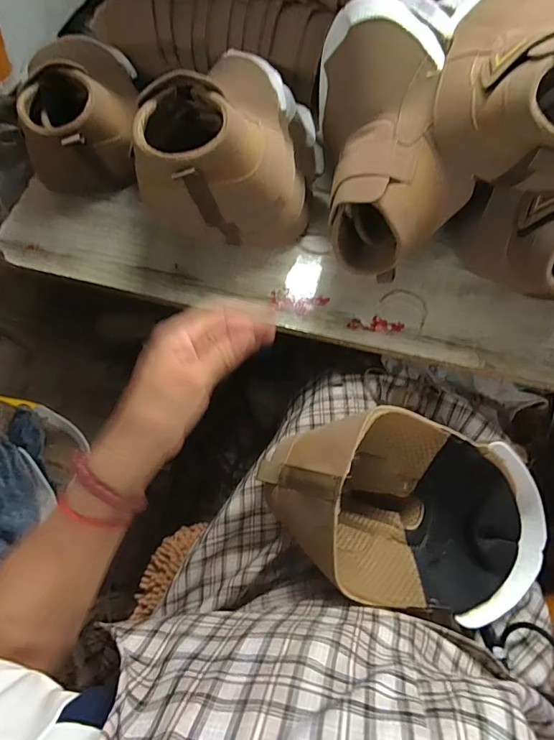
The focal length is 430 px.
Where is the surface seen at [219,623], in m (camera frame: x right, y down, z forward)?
(-0.039, 0.174, 0.297)

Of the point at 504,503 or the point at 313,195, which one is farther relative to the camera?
the point at 313,195

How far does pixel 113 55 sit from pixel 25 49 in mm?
146

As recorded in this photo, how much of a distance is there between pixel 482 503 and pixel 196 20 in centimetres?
70.6

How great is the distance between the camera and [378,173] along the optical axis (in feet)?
1.453

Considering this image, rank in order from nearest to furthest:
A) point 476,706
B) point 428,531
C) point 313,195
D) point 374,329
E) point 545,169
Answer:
point 476,706, point 545,169, point 428,531, point 374,329, point 313,195

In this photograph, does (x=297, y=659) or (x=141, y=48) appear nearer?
(x=297, y=659)

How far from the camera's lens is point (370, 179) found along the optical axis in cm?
44.2

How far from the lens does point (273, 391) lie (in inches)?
42.09

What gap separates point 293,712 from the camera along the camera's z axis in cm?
21.0

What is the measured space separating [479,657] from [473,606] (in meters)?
0.043

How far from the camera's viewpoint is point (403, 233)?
1.409 ft

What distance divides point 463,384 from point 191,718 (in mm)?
888

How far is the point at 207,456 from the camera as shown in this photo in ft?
3.308

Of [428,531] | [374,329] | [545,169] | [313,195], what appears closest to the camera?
[545,169]

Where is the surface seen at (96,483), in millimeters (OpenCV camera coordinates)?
(-116, 73, 278)

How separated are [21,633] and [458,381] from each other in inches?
35.45

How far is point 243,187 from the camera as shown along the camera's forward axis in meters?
0.425

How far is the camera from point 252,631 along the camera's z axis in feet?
0.911

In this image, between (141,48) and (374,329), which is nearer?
(374,329)

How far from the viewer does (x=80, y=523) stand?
286mm

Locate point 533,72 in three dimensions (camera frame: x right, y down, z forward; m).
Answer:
(0.204, -0.237, 0.343)

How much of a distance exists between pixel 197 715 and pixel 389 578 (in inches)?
9.10
